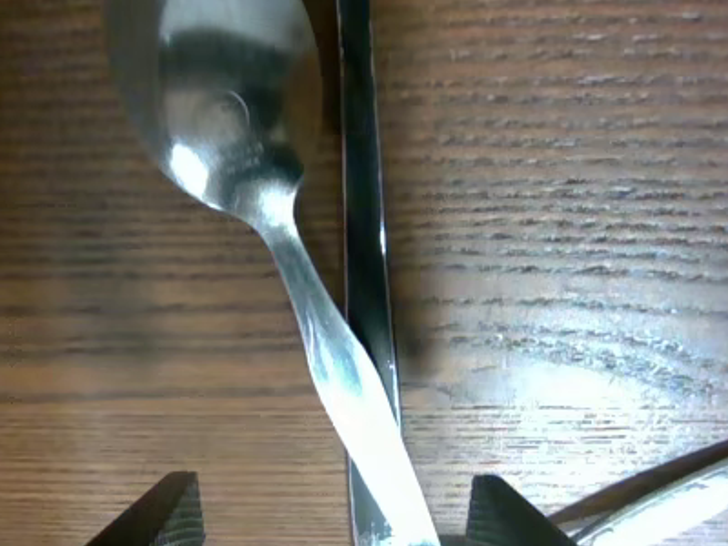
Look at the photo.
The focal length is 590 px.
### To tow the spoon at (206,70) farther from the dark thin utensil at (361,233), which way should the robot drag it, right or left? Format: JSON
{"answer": "left"}

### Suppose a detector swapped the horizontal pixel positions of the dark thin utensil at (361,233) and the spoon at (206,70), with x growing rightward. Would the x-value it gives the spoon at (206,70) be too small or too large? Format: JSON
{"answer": "too large"}

